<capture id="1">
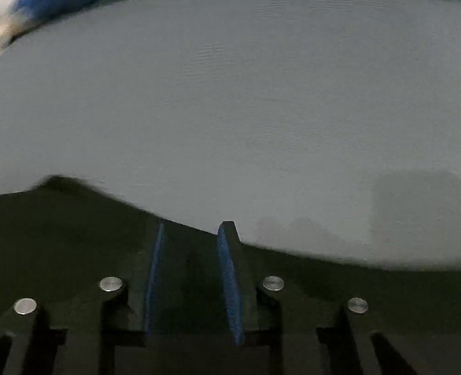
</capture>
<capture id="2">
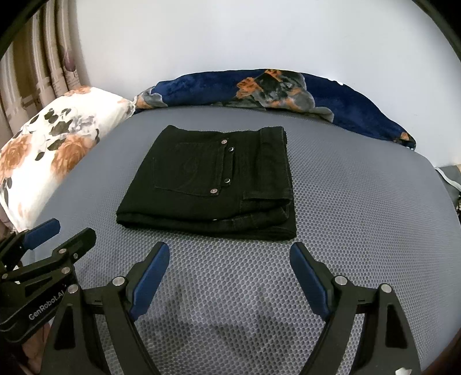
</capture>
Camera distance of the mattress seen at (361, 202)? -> 9.8 in
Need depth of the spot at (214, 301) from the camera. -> 6.6 in
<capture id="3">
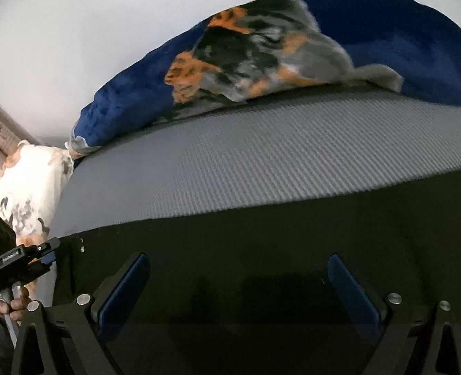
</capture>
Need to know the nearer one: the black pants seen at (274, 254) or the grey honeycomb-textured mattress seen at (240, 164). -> the black pants
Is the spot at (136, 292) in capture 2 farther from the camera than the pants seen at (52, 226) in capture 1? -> no
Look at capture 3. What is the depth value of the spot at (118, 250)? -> 8.7 in
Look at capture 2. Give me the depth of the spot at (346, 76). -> 15.4 in
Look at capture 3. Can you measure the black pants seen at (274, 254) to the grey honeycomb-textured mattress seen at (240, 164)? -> 3.9 in
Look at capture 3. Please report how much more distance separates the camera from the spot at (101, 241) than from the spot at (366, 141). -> 3.0 in
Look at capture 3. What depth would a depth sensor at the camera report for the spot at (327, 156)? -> 7.1 in
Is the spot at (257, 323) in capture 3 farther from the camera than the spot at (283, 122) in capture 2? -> no
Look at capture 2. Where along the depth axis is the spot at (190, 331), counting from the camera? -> 5.6 in
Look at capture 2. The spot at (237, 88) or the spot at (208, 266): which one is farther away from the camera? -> the spot at (237, 88)
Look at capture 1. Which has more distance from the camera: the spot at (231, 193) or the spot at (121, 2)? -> the spot at (121, 2)
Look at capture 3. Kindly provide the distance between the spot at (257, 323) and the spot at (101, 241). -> 9.0 in
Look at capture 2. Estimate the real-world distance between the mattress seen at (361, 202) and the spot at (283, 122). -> 11.2 in
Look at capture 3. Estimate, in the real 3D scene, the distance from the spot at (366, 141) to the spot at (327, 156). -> 1.7 in
